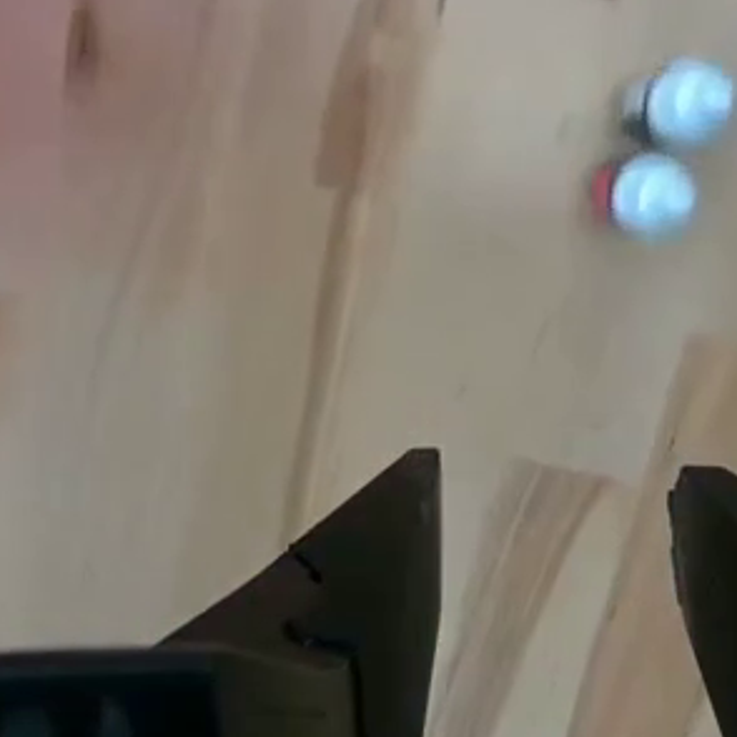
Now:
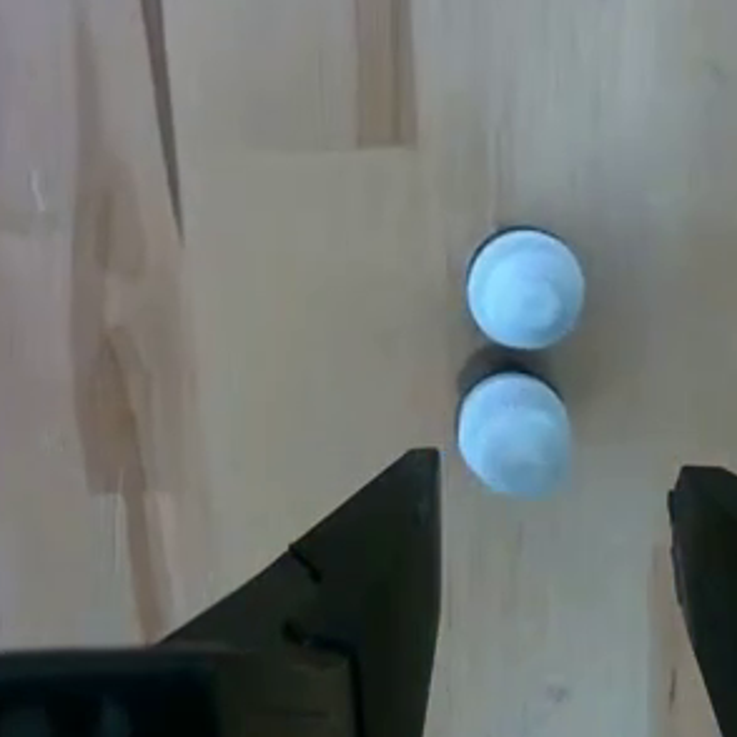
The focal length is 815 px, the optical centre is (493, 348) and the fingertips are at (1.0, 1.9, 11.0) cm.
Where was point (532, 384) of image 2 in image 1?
[676, 165]
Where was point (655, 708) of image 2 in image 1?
[656, 451]
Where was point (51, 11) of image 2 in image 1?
out of view
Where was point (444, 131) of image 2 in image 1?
out of view
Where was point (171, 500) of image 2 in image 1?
[369, 208]
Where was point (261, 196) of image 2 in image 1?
[503, 6]
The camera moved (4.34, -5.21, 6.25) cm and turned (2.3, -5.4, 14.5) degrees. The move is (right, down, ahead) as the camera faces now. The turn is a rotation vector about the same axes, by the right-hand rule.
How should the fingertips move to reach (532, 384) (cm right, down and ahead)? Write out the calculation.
In image 1: (676, 165)
Lens distortion: small
Without the rotation = (676, 165) rotated by (-2.3, 5.4, -14.5) degrees = (707, 145)
Parallax in y = 145 - 384 = -239 px
Pixels from centre = 145 - 348 = -203 px
Depth = (focal length × move down - pixels from centre × move ahead) / parallax = (815 × (-5.21) - (-203) × 6.25) / (-239) = (-4246.15 - (-1268.75)) / (-239) = -2977.4 / (-239) = 12.5 cm
Right of the camera = (x - centre x) × depth / focal length = (532 - 493) × 12.5 / 815 = 0.6 cm
Down from the camera = (y - centre y) × depth / focal length = (384 - 348) × 12.5 / 815 = 0.6 cm
Offset = (right, down, depth) - fingertips = (0.6, 0.6, 12.5) - (1.0, 1.9, 11.0) = (-0.4, -1.3, 1.5) cm
Would closing now pinch that exact spot? no
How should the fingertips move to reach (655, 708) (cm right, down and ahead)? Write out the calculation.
In image 1: (656, 451)
Lens distortion: small
Without the rotation = (656, 451) rotated by (-2.3, 5.4, -14.5) degrees = (764, 432)
Parallax in y = 432 - 708 = -276 px
Pixels from centre = 432 - 348 = 84 px
Depth = (focal length × move down - pixels from centre × move ahead) / parallax = (815 × (-5.21) - 84 × 6.25) / (-276) = (-4246.15 - 525) / (-276) = -4771.15 / (-276) = 17.3 cm
Right of the camera = (x - centre x) × depth / focal length = (655 - 493) × 17.3 / 815 = 3.4 cm
Down from the camera = (y - centre y) × depth / focal length = (708 - 348) × 17.3 / 815 = 7.6 cm
Offset = (right, down, depth) - fingertips = (3.4, 7.6, 17.3) - (1.0, 1.9, 11.0) = (2.4, 5.7, 6.3) cm
Would closing now pinch that exact spot? no
